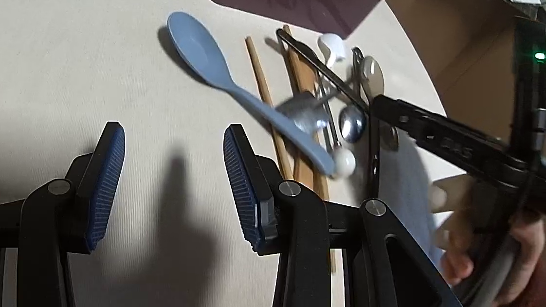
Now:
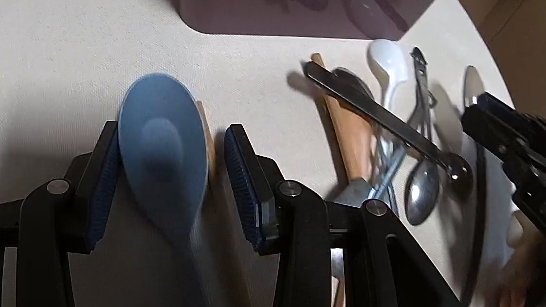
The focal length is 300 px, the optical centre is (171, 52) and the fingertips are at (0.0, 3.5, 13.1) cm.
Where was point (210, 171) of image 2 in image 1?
[222, 62]
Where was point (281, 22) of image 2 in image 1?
[265, 9]
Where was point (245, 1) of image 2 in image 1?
out of view
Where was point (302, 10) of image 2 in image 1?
[279, 7]
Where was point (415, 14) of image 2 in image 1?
[356, 23]
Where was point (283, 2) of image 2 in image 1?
out of view
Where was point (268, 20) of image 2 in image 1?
[258, 6]
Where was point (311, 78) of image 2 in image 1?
[281, 38]
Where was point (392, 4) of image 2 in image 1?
[341, 15]
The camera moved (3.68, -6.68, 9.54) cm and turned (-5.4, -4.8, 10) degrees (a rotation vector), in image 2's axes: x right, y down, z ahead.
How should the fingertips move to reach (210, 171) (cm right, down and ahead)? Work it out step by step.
In image 1: (222, 62)
Lens distortion: small
With the camera's turn undone = (222, 62) rotated by (5.4, 4.8, -10) degrees = (247, 22)
Parallax in y = 22 − 171 = -149 px
Pixels from centre = 22 − 52 = -30 px
Depth = (focal length × move down − pixels from centre × move ahead) ÷ parallax = (300 × (-6.68) − (-30) × 9.54) ÷ (-149) = (-2004 − (-286.2)) ÷ (-149) = -1717.8 ÷ (-149) = 11.5 cm
Right of the camera ≈ 1.6 cm
Down from the camera ≈ 4.8 cm
From the fingertips = (right, down, depth) − fingertips = (1.6, 4.8, 11.5) − (0.0, 3.5, 13.1) = (1.6, 1.3, -1.6) cm
Between the fingers? yes
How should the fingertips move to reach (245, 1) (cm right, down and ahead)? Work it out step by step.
In image 1: out of view, so can't triangulate
Estimated depth ≈ 14.7 cm
Right of the camera = (x − centre x) × depth ÷ focal length = (245 − 171) × 14.7 ÷ 300 = 3.6 cm
Down from the camera = (y − centre y) × depth ÷ focal length = (1 − 52) × 14.7 ÷ 300 = -2.5 cm
From the fingertips = (right, down, depth) − fingertips = (3.6, -2.5, 14.7) − (0.0, 3.5, 13.1) = (3.6, -6.0, 1.6) cm
Between the fingers? no
